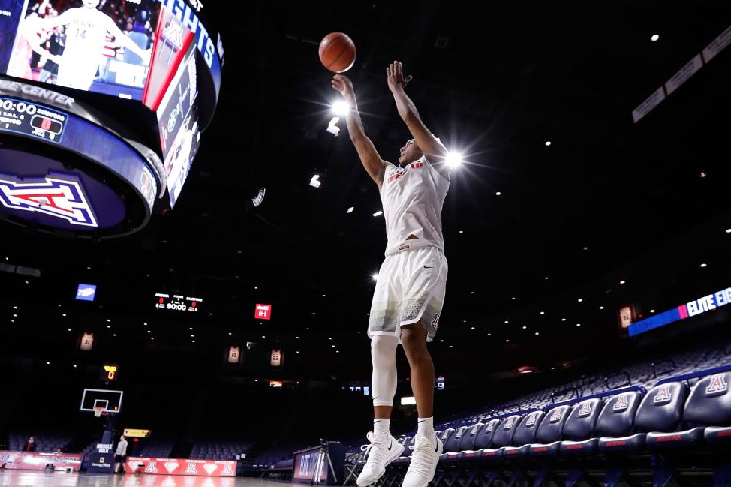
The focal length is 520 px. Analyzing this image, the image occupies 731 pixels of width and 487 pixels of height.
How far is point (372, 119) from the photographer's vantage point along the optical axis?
9.89m

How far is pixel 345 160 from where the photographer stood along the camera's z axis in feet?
36.9

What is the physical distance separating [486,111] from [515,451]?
713cm

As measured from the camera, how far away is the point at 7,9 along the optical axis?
6.30 meters

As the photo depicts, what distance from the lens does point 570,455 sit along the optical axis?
3201 millimetres

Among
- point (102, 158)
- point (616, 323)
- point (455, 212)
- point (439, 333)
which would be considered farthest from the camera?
point (439, 333)

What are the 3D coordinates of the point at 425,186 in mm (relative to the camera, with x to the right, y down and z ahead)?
(290, -272, 2514)

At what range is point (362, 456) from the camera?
6707 millimetres

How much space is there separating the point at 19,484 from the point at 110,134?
4242 millimetres

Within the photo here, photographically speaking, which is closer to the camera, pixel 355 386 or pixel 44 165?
pixel 44 165

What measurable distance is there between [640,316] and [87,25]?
15.6m

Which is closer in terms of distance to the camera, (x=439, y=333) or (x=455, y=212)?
(x=455, y=212)

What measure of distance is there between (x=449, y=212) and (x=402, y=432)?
9.61 metres

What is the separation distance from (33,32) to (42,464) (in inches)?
527

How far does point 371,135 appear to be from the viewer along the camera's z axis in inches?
404

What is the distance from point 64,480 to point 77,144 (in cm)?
467

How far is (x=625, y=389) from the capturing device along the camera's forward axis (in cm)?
374

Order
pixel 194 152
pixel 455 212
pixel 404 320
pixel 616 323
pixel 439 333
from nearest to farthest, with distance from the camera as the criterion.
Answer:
pixel 404 320, pixel 194 152, pixel 455 212, pixel 616 323, pixel 439 333

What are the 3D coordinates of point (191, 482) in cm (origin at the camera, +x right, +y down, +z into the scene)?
(-324, 447, 968)

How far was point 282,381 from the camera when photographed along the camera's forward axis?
25.0 metres

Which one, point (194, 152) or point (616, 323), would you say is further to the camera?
point (616, 323)

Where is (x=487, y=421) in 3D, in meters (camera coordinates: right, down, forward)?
(1.22, 1.77, 5.07)

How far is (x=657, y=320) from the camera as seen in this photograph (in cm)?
1502
